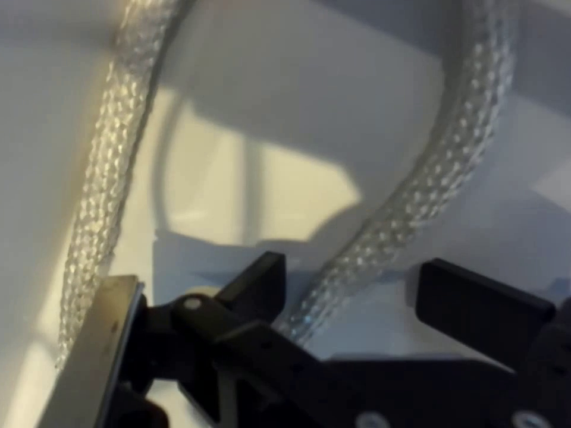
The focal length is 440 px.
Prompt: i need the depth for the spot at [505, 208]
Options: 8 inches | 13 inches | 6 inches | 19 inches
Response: 6 inches

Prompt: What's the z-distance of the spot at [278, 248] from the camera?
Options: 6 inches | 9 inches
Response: 6 inches

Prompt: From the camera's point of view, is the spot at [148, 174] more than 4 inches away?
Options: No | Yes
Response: Yes

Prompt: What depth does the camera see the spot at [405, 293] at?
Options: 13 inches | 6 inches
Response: 6 inches

